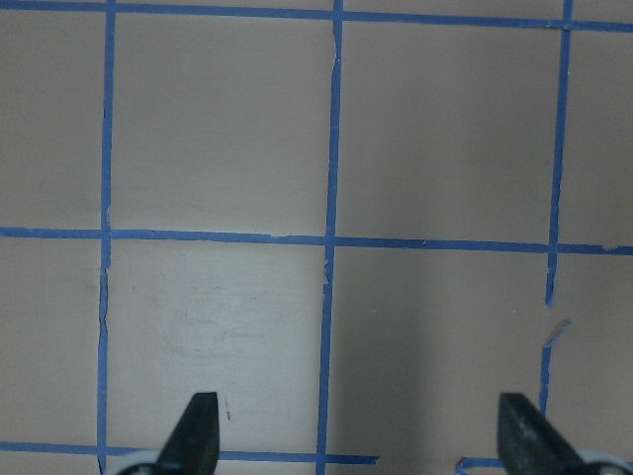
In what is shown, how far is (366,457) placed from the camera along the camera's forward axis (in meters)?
0.51

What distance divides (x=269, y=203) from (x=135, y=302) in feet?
0.59

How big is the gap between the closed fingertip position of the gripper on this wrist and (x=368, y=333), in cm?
34.6

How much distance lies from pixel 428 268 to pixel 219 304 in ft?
0.76

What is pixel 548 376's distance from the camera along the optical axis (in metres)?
0.50

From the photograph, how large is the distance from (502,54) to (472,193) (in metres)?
0.15

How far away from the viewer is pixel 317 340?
1.642 ft

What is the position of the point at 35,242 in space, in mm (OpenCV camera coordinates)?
(-306, 4, 494)

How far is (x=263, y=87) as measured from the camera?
1.603ft

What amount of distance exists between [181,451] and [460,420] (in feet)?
1.51

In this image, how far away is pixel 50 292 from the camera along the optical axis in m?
0.50

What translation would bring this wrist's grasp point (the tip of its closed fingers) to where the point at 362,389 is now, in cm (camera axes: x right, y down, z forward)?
(3.5, 10.7, 34.3)

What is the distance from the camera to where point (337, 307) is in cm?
49.9

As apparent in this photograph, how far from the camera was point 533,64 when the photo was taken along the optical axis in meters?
0.49

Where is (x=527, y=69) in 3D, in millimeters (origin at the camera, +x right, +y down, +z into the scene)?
(223, -181, 489)

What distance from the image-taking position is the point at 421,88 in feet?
1.61

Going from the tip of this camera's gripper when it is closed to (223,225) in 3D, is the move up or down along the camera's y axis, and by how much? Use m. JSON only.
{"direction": "up", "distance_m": 0.073}

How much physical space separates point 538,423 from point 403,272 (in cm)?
37.6

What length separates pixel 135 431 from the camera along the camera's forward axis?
19.81 inches

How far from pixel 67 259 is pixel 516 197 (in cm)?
48.9

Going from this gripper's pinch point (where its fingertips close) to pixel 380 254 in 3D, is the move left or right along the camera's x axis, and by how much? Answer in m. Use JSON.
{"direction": "right", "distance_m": 0.054}

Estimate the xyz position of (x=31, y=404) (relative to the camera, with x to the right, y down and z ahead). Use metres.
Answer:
(-0.316, 0.181, 0.501)
